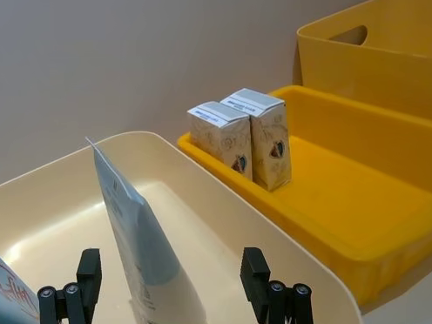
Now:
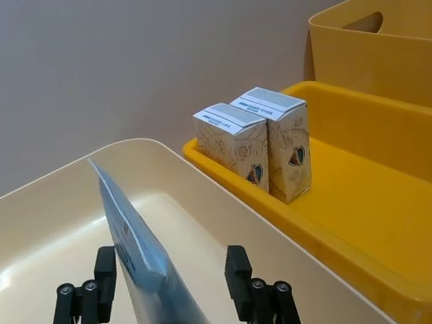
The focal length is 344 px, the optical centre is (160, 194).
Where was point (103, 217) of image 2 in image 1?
[102, 202]
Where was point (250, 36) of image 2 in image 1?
[243, 43]
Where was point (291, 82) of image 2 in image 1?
[279, 85]
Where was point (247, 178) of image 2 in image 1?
[232, 167]
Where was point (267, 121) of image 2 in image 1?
[250, 117]
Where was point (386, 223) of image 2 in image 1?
[353, 211]
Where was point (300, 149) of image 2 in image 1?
[280, 143]
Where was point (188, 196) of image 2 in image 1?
[180, 183]
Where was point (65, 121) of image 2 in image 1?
[74, 113]
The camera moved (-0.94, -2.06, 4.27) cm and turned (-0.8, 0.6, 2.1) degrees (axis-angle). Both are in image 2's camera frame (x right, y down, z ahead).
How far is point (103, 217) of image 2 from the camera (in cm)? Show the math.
Same point in image 1: (102, 202)
Lens distortion: small
Without the rotation = (102, 202) rotated by (0.8, -0.6, -2.1) degrees = (99, 199)
Parallax in y = 199 - 217 = -18 px
Pixels from centre = 199 - 194 = 5 px
Depth = (focal length * move down - pixels from centre * move ahead) / parallax = (344 * (-2.06) - 5 * 4.27) / (-18) = (-708.64 - 21.35) / (-18) = -729.99 / (-18) = 40.6 cm
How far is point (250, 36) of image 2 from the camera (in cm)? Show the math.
Same point in image 1: (243, 43)
Lens distortion: small
Without the rotation = (243, 43) rotated by (0.8, -0.6, -2.1) degrees = (234, 35)
Parallax in x = 234 - 250 = -16 px
Pixels from centre = 234 - 160 = 74 px
Depth = (focal length * move right - pixels from centre * move ahead) / parallax = (344 * (-0.94) - 74 * 4.27) / (-16) = (-323.36 - 315.98) / (-16) = -639.34 / (-16) = 40.0 cm
